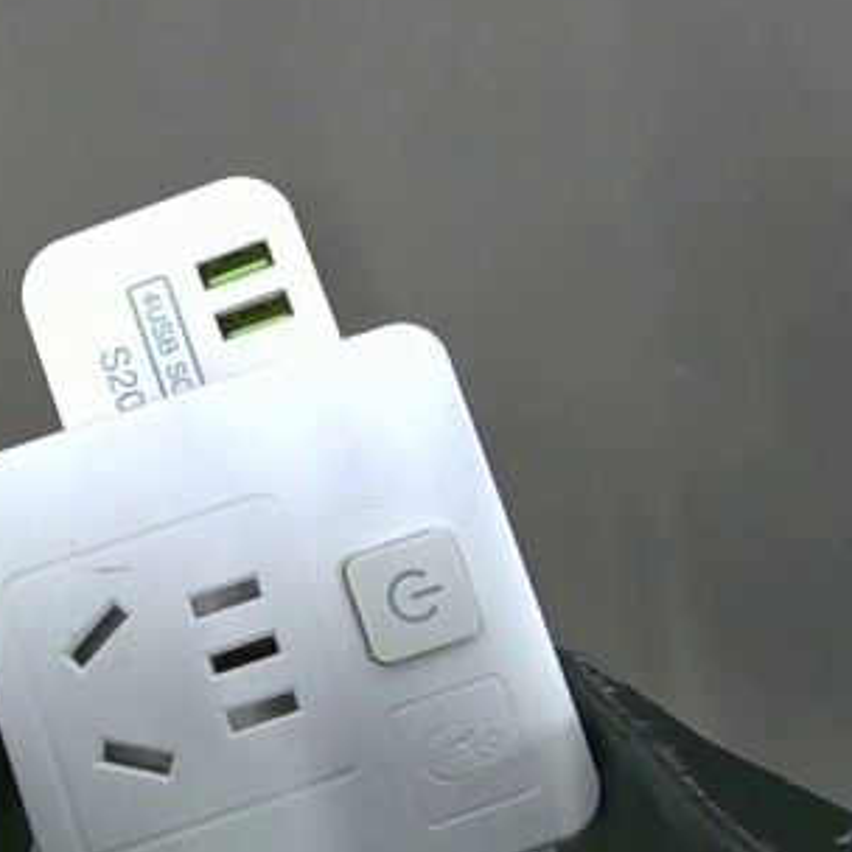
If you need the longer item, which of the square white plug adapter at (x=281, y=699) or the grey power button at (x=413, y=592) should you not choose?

The grey power button.

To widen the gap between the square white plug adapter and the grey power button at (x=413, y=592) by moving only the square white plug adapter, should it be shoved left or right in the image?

Left.

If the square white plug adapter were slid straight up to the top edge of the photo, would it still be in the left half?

Yes.

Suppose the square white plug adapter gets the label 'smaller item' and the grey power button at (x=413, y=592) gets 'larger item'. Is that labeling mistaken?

Yes.

